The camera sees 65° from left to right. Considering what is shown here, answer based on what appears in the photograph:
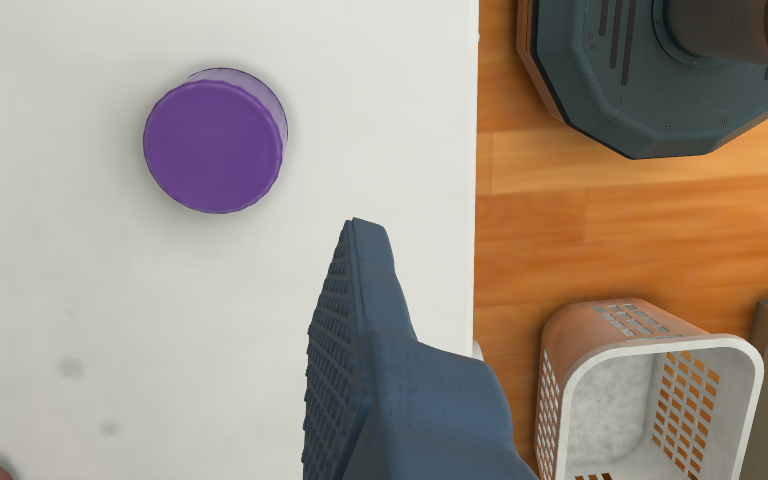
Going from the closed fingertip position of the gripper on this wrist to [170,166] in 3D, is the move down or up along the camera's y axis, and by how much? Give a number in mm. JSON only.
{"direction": "up", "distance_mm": 39}

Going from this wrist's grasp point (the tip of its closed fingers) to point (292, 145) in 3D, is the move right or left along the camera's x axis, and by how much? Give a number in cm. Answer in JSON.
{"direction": "left", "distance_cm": 3.0}

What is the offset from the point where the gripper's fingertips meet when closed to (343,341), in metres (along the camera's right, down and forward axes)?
(0.008, 0.009, -0.043)

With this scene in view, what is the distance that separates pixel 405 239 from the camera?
12.40 inches

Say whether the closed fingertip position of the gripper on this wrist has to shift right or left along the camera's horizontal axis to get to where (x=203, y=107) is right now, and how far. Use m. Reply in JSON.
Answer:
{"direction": "left", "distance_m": 0.058}

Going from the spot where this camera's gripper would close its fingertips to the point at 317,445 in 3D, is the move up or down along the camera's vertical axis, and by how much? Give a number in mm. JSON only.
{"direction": "down", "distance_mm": 24}

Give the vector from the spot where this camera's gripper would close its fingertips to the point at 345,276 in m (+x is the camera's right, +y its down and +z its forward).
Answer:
(0.007, -0.001, -0.027)

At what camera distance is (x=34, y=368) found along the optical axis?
1.058ft

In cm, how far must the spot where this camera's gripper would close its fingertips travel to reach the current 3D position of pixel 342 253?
2.0

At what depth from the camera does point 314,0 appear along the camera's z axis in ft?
0.874

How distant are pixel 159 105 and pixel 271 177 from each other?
0.052 meters

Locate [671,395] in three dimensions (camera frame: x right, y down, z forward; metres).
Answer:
(0.657, 0.355, 1.372)

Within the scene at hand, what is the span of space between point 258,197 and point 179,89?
5.3 centimetres

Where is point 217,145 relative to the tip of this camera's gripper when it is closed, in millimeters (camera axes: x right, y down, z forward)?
(-54, -47, 103)

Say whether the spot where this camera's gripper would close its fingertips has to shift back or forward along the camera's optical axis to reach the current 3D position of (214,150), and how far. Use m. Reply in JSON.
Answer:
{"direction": "forward", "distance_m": 0.104}

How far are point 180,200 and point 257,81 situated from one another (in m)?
0.065

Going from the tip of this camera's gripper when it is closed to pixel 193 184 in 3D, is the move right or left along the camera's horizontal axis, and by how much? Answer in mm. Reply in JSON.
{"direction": "left", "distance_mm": 66}

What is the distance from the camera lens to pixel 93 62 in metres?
0.267

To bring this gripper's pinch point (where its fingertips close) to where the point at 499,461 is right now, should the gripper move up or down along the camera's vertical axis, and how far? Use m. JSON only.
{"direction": "down", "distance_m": 0.018}

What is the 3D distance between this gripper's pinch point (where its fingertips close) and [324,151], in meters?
0.158
